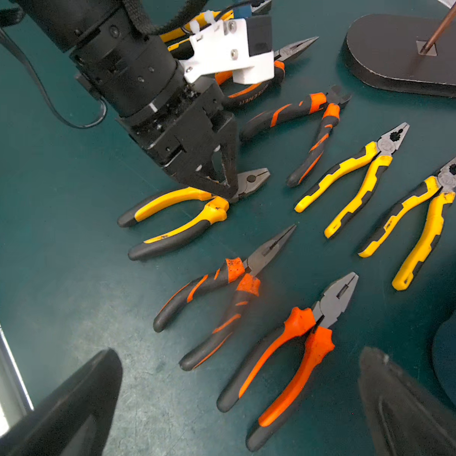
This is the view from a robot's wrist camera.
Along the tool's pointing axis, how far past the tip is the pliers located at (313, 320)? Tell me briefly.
Around 11.1 centimeters forward.

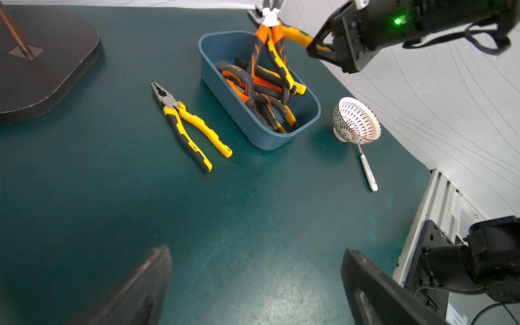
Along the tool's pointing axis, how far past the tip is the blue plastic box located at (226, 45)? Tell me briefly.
Around 37.5 centimeters forward.

